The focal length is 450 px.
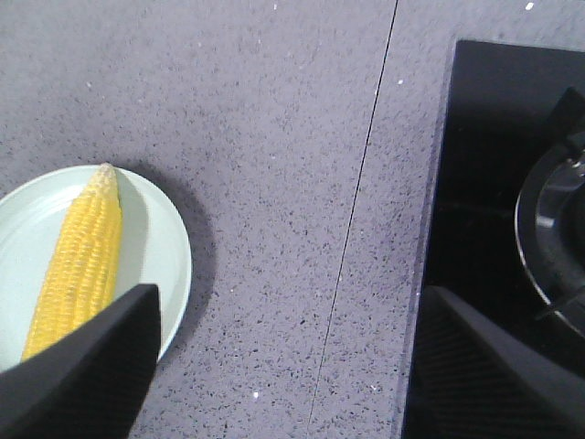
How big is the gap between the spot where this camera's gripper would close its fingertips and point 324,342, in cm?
22.1

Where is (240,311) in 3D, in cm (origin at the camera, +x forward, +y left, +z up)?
(34.4, 4.0, -8.2)

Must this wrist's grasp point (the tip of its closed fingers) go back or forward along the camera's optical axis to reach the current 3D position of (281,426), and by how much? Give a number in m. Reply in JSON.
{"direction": "forward", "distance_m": 0.189}

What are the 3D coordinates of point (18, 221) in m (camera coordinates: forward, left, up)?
(0.381, 0.229, -0.015)

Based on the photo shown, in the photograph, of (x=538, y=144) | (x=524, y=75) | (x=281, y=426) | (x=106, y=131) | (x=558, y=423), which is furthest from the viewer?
(x=106, y=131)

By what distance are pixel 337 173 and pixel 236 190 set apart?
8.8 centimetres

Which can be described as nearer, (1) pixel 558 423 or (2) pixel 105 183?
(1) pixel 558 423

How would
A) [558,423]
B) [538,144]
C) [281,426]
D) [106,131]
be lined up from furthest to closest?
[106,131] > [538,144] > [281,426] > [558,423]

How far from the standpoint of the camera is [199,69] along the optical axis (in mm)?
446

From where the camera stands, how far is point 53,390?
0.231ft

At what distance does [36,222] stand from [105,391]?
0.354 m

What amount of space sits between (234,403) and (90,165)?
222mm

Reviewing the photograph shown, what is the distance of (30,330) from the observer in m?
0.310

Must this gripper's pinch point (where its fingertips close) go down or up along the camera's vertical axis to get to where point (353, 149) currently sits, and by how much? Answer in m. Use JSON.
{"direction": "up", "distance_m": 0.077}

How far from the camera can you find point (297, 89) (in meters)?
0.423

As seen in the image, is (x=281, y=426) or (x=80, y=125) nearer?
(x=281, y=426)

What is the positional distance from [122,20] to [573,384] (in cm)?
51.9

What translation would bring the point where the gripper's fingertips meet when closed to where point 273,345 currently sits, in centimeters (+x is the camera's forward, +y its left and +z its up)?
(21.1, 1.4, -7.4)

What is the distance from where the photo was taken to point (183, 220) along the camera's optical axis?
0.381m

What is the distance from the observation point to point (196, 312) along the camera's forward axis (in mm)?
348

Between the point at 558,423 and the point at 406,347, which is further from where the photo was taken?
the point at 406,347

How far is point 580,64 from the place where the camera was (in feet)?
1.295

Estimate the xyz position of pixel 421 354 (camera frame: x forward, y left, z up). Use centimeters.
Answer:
(11.1, -3.2, -3.7)

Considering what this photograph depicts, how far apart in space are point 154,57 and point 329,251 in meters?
0.271

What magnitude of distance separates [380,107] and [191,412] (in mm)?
290

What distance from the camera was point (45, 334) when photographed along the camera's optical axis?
30.5cm

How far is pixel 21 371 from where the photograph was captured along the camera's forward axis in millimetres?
76
